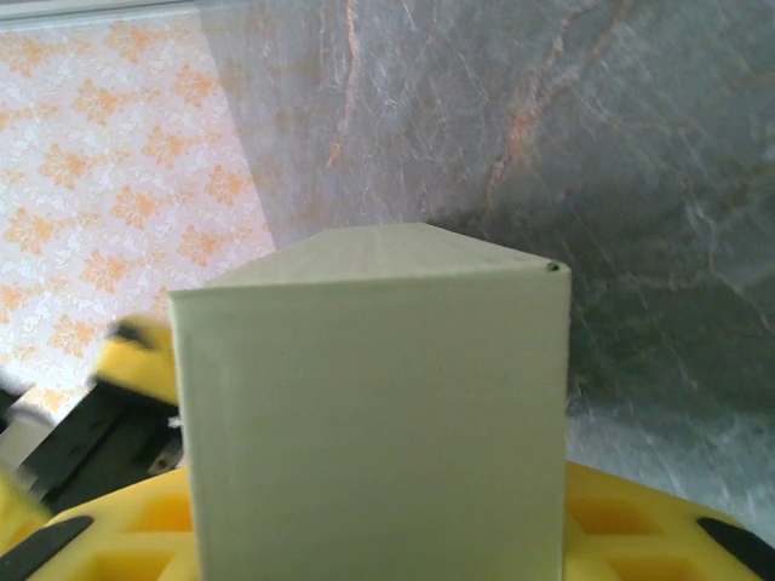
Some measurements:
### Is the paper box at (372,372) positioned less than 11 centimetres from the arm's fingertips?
yes

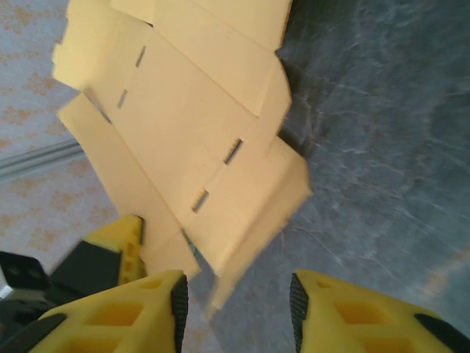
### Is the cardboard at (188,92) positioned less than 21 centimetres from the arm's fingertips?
yes

